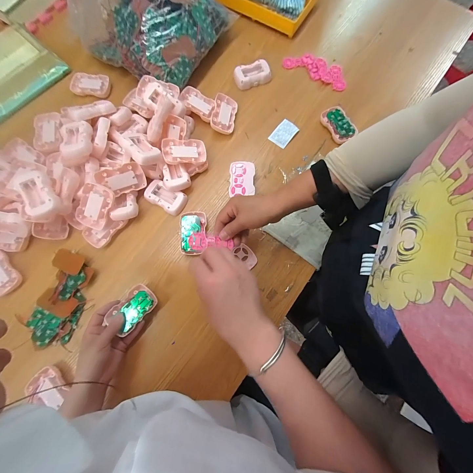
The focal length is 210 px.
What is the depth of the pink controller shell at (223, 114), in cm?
51.1
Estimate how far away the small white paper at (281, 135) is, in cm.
51.4
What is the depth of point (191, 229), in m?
0.439
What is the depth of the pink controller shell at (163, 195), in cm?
46.8
